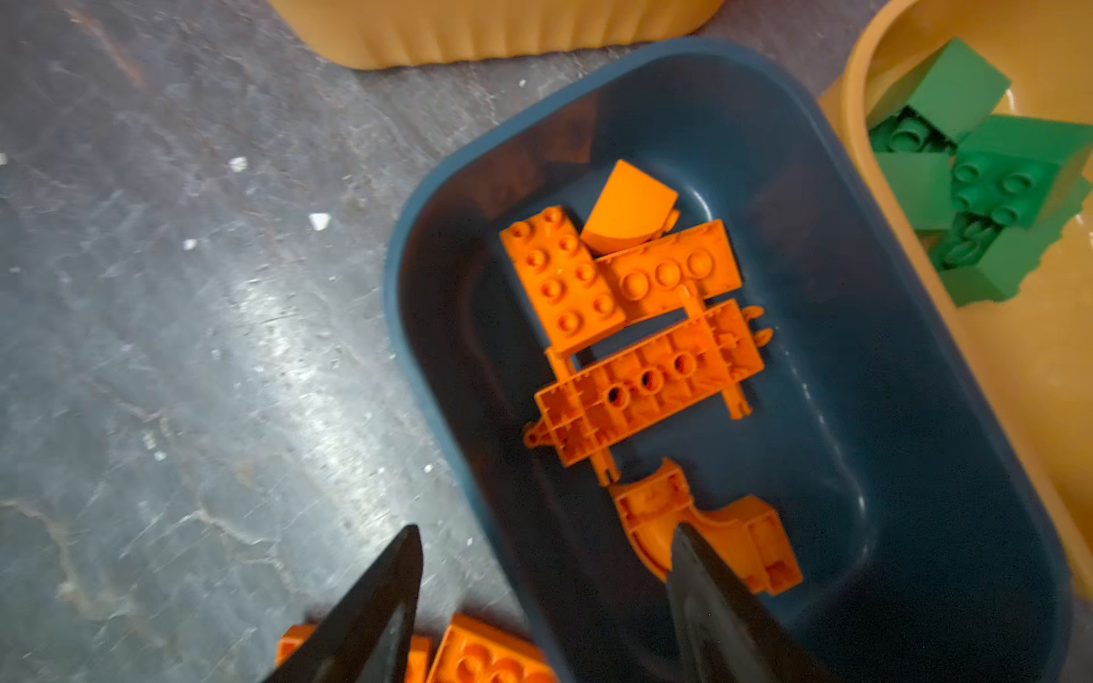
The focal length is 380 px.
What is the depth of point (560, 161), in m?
0.160
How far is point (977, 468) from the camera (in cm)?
13.5
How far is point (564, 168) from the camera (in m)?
0.167
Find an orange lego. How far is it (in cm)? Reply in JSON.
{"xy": [578, 311], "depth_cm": 16.2}
